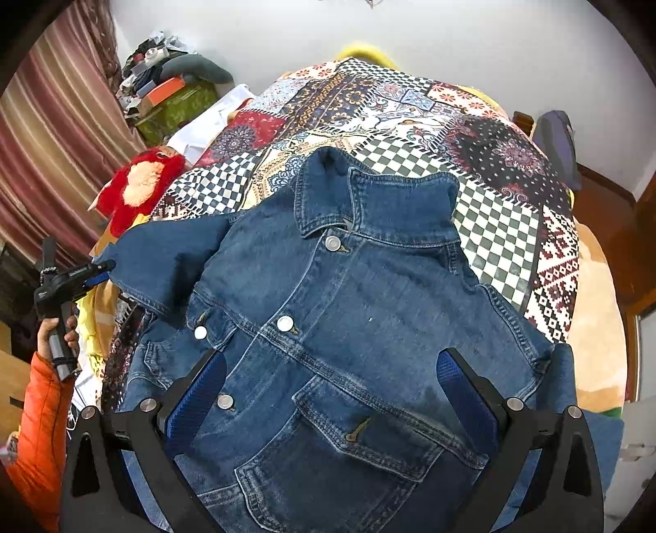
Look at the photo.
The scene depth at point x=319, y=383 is 21 cm.
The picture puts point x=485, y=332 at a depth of 21 cm.
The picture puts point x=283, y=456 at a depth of 17 cm.
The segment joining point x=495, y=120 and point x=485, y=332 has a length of 47 cm.
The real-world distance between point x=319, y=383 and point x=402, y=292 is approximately 12 cm.
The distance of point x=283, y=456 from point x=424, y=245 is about 24 cm.
